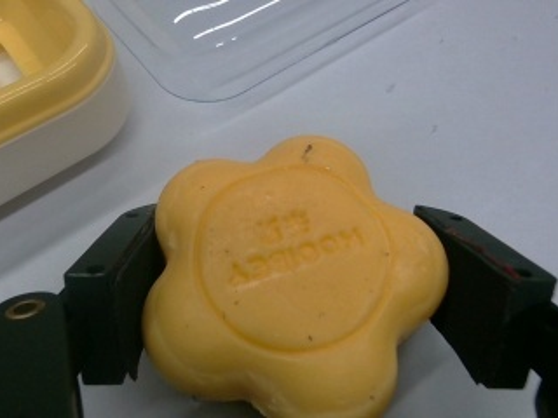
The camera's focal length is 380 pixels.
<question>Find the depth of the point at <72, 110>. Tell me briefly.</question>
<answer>The range from the camera to the point at <72, 110> is 0.093 meters.</answer>
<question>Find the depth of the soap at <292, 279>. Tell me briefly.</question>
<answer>The range from the camera to the soap at <292, 279> is 0.061 meters.</answer>
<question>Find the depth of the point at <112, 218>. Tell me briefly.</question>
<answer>The range from the camera to the point at <112, 218> is 0.110 meters.</answer>
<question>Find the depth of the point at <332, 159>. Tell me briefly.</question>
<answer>The range from the camera to the point at <332, 159> is 0.076 meters.</answer>
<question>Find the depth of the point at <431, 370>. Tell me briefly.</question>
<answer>The range from the camera to the point at <431, 370> is 0.098 meters.</answer>
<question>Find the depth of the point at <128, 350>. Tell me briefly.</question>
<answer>The range from the camera to the point at <128, 350> is 0.067 meters.</answer>
